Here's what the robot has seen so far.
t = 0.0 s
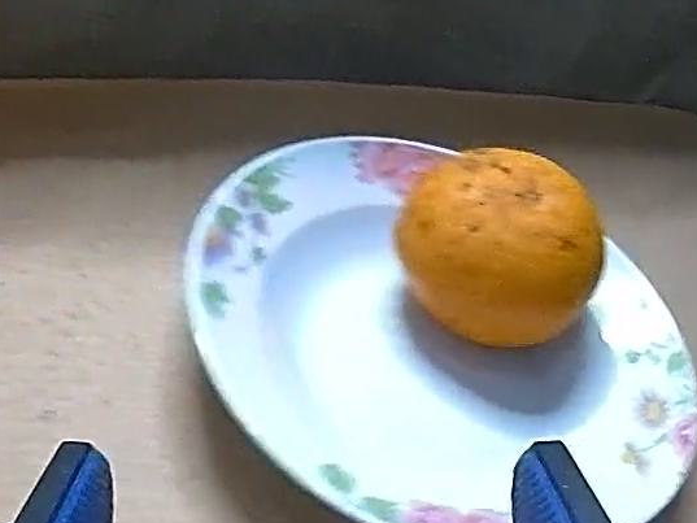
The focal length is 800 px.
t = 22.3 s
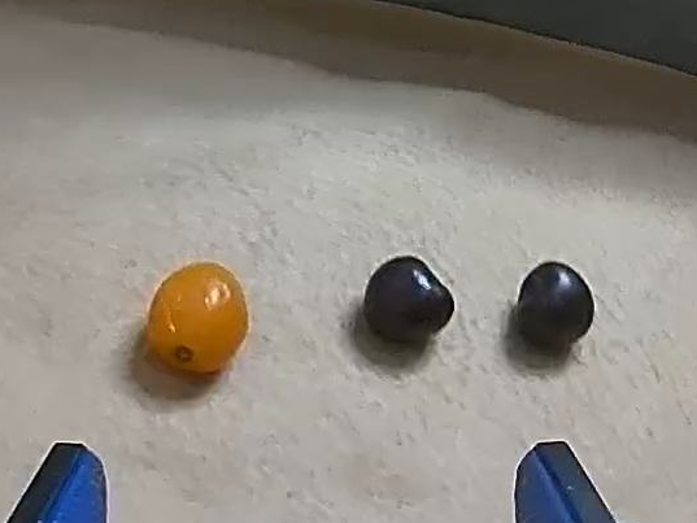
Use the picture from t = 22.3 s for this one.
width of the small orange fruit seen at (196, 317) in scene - 2.5 cm
